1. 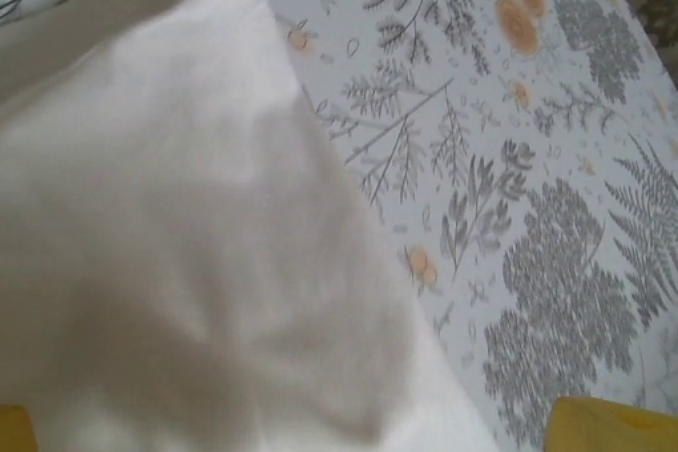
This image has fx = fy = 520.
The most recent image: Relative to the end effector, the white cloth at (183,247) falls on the left.
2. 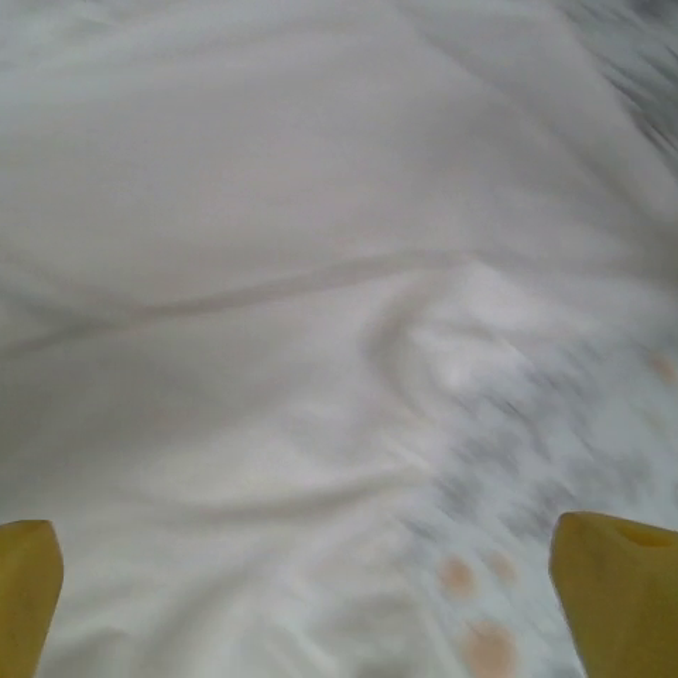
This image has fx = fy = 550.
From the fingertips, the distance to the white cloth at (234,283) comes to 227 millimeters.
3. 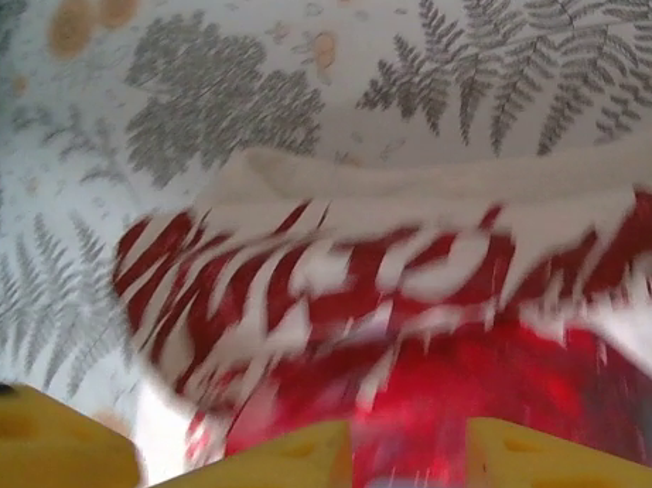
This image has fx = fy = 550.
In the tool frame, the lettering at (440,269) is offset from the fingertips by 10 millimeters to the right, 0 millimeters up and 61 millimeters forward.
